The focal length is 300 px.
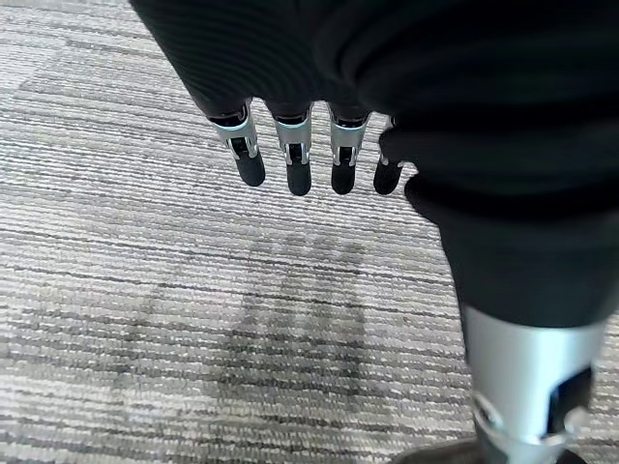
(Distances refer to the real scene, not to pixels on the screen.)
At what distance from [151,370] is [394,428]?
0.129 meters

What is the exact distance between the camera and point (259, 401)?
15.6cm

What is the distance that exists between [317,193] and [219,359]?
0.134m

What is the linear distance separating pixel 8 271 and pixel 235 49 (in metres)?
0.198

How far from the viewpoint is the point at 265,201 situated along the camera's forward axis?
0.730ft

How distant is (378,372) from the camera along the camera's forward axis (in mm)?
170

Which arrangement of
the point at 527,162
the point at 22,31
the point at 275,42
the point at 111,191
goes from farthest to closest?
the point at 22,31 > the point at 111,191 > the point at 275,42 > the point at 527,162

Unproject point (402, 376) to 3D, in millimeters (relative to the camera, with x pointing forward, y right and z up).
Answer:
(171, 49, -72)

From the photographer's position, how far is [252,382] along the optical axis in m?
0.160

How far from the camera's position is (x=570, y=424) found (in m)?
0.068

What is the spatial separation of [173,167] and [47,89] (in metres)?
0.139

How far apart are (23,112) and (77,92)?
42 mm

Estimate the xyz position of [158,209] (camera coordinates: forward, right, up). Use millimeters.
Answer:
(207, -107, 27)

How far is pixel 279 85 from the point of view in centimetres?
8.1

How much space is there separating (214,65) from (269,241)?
5.34 inches

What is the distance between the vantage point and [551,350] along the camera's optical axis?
2.41 inches

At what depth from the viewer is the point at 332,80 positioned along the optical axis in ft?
0.244

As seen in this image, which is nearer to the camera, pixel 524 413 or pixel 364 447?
pixel 524 413

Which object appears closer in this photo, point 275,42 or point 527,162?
point 527,162

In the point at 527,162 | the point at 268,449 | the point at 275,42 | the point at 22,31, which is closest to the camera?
the point at 527,162

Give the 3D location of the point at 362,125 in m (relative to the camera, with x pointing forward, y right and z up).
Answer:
(0.132, 0.020, 0.054)

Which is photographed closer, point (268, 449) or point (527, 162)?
point (527, 162)

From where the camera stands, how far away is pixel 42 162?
0.214 m
